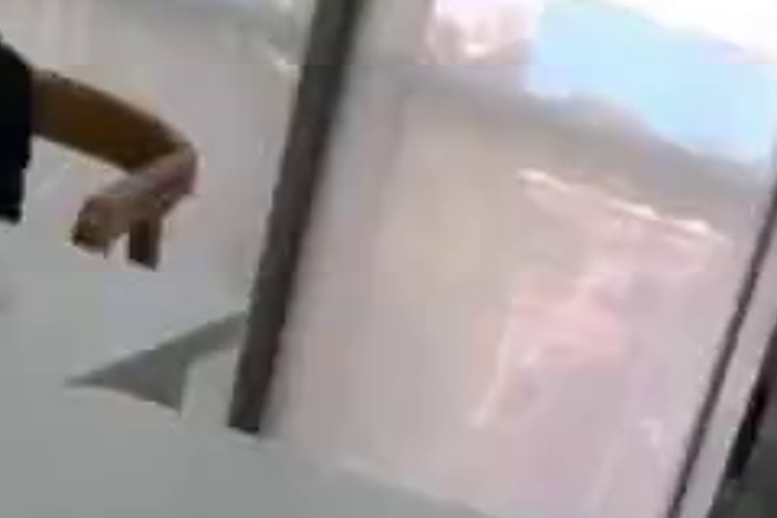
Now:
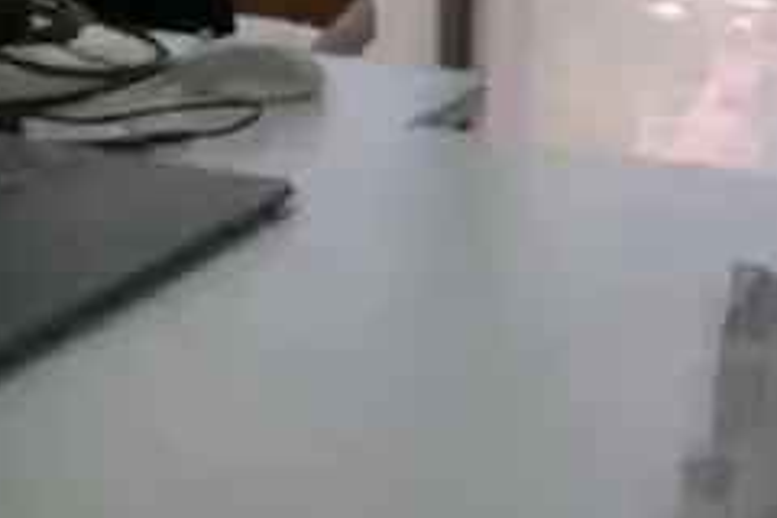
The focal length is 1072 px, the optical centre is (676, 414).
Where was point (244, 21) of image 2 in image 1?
[40, 143]
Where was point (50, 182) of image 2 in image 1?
out of view
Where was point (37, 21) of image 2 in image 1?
out of view
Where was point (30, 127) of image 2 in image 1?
out of view
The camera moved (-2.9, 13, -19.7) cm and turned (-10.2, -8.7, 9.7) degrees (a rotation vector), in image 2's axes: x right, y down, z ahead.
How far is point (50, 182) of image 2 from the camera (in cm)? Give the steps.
Same point in image 1: out of view, so can't triangulate
Estimated depth ≈ 50.5 cm
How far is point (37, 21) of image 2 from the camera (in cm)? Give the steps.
Same point in image 1: out of view, so can't triangulate
Estimated depth ≈ 79.1 cm
